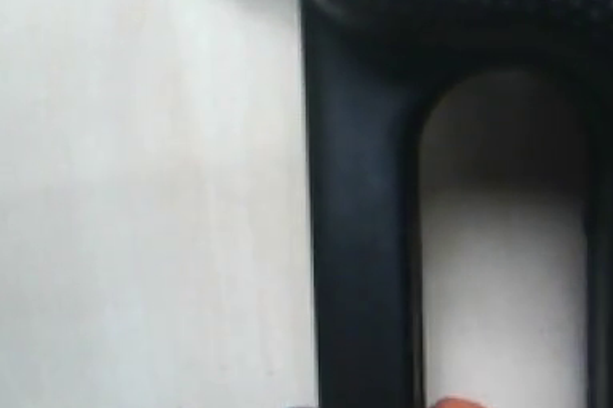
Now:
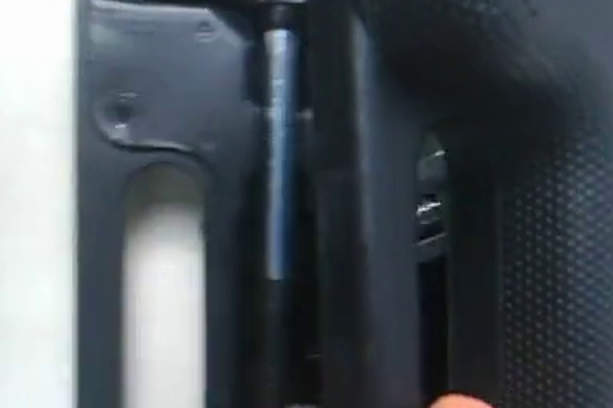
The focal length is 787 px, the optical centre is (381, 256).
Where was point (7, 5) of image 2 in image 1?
out of view
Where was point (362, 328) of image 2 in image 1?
moved
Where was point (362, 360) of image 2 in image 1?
moved
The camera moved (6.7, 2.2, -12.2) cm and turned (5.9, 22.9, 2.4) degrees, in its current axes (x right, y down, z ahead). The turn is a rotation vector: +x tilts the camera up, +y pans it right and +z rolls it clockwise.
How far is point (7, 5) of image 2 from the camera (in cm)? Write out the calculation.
Same point in image 1: out of view, so can't triangulate
Depth by eye ≈ 24.2 cm
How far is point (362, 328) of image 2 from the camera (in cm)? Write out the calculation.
Same point in image 1: it moved, so can't triangulate
Depth by eye ≈ 10.9 cm
